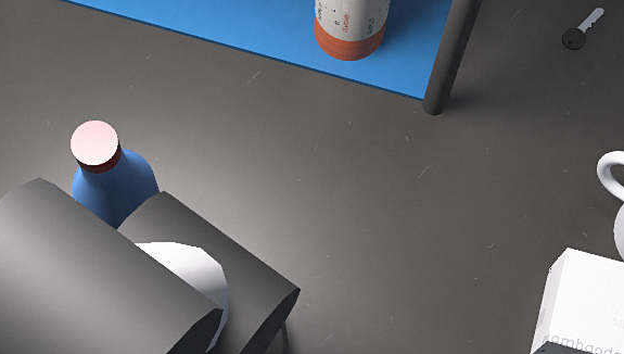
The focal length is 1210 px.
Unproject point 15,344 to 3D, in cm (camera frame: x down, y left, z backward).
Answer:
(7.5, 13.2, -53.4)

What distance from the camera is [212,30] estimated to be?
103.6 cm

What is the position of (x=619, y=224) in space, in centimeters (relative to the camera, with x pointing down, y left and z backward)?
(3.8, -24.5, -98.0)

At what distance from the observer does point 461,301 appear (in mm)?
973

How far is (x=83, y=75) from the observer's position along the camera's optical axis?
1027 millimetres

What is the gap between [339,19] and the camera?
0.96m

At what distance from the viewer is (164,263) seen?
25.40 inches

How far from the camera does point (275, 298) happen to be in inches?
29.16

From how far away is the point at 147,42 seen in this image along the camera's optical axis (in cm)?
103.8

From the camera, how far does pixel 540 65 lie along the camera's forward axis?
1039 millimetres

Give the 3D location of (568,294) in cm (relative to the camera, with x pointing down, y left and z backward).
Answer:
(8.8, -19.0, -90.8)

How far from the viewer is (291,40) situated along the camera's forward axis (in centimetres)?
103.5
